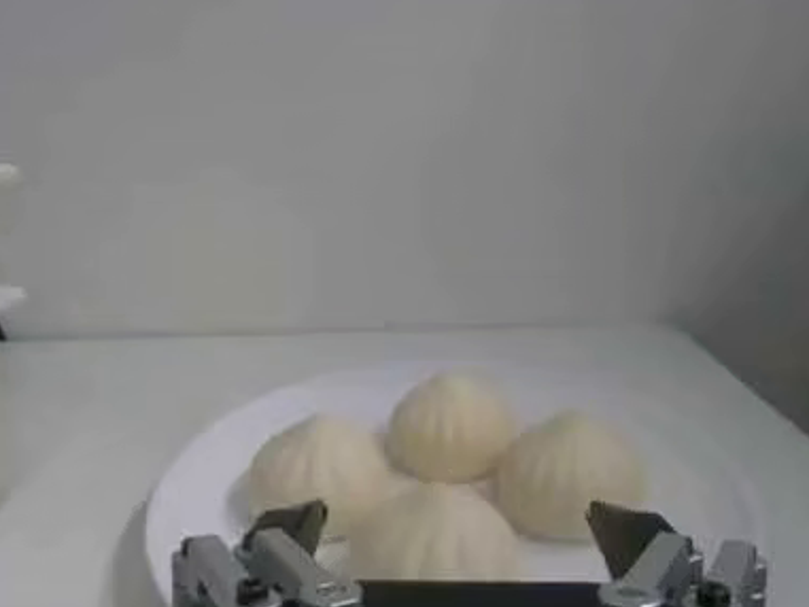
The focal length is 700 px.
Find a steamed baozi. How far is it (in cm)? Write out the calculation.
Location: (453, 425)
Endpoints: (417, 475), (483, 381)
Apparent size = sqrt((483 - 417)**2 + (475 - 381)**2) = 115 px
True size ~ 6.8 cm
Depth = focal length * true size / apparent size = 700 * 6.8 / 115 = 41.4 cm
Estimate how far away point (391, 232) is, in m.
0.61
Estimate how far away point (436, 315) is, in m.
0.64
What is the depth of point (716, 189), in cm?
61.5
